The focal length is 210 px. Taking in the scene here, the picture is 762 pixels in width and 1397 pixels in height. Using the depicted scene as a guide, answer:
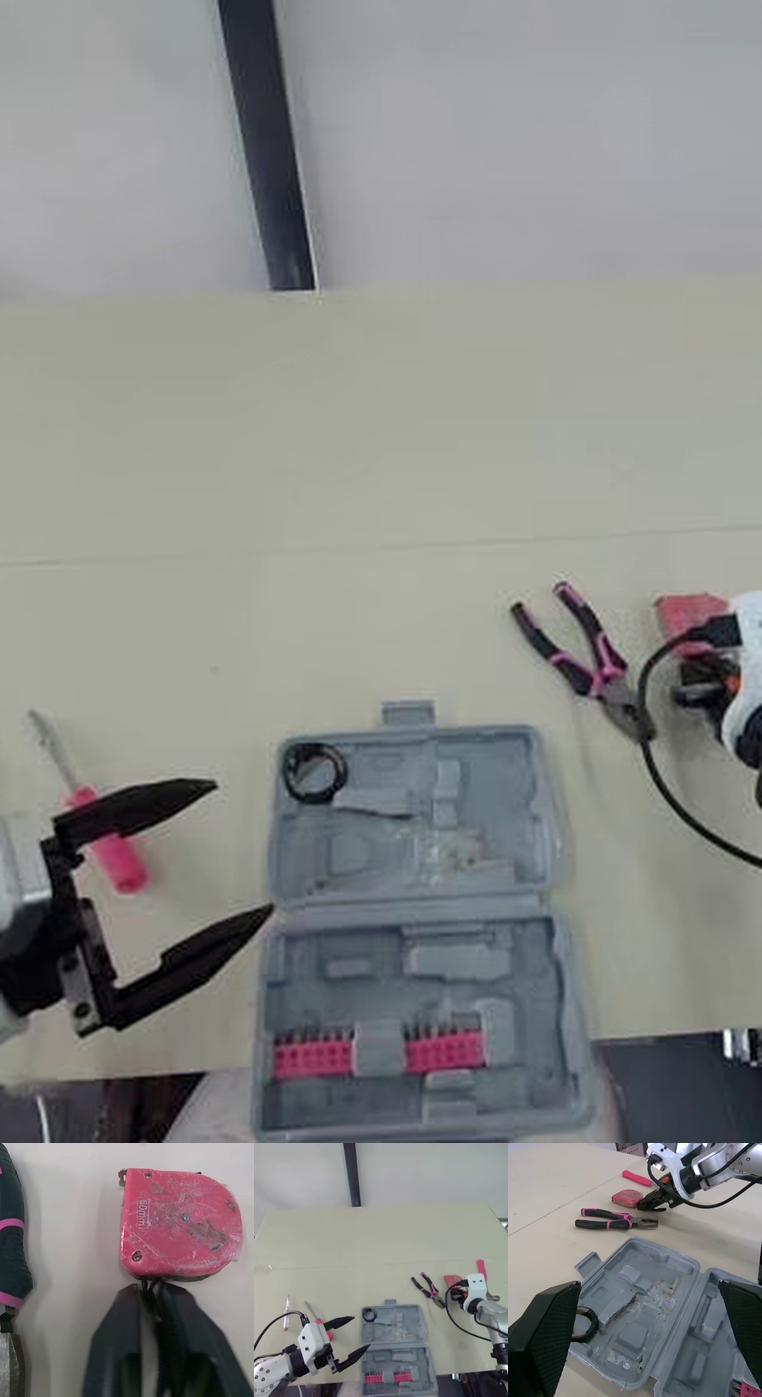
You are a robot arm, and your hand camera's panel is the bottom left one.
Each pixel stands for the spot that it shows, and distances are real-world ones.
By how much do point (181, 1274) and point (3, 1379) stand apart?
0.09 metres

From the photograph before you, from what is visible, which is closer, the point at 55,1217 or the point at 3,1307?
the point at 3,1307

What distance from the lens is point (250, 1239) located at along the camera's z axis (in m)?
0.12

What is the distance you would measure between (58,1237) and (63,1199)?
0.03 meters

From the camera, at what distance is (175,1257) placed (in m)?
0.09

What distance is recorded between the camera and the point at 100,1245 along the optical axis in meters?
0.12

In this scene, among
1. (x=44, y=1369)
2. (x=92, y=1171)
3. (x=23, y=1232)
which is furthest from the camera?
(x=92, y=1171)

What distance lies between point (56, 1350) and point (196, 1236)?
8.3 centimetres

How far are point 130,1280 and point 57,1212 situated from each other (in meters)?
0.06

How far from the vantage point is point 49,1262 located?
0.369 ft

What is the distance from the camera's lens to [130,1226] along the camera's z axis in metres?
0.10

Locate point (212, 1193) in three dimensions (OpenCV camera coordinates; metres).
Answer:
(0.043, -0.039, 0.104)

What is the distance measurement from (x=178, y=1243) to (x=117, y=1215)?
0.05 m

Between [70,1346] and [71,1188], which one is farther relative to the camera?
[71,1188]

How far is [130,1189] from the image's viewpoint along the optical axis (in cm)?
10.4

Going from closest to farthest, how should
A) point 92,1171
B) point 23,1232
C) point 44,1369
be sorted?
point 44,1369 < point 23,1232 < point 92,1171

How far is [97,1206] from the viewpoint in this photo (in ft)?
0.41

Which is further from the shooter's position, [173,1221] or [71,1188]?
[71,1188]

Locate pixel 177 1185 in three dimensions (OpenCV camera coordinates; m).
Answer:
(0.026, -0.043, 0.106)

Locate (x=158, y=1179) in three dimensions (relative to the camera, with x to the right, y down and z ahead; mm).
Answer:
(16, -47, 108)

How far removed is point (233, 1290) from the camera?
0.10 meters

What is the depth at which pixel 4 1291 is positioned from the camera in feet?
0.31

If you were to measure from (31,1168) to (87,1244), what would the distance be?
0.235 ft
